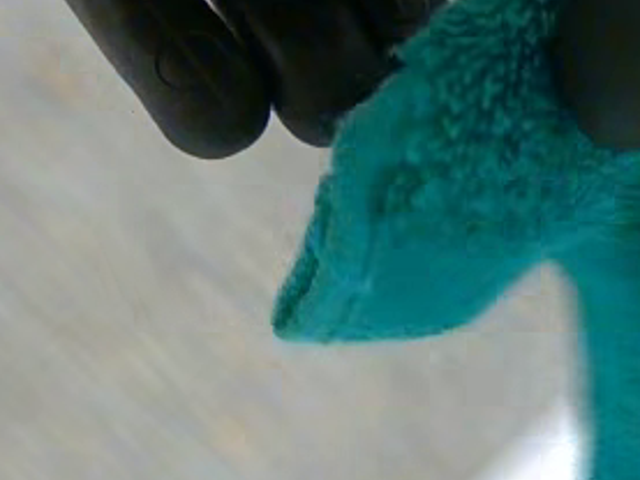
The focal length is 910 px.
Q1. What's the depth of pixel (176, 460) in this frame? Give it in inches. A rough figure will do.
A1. 24 inches, roughly.

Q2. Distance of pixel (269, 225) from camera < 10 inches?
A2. Nope.

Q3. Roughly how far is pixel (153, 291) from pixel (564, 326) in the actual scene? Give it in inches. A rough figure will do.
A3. I get 11 inches.

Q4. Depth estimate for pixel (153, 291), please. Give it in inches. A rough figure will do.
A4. It's about 23 inches away.

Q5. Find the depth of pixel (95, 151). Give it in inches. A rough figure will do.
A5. Roughly 23 inches.

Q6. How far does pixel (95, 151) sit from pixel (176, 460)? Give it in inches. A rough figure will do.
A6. Approximately 8 inches.

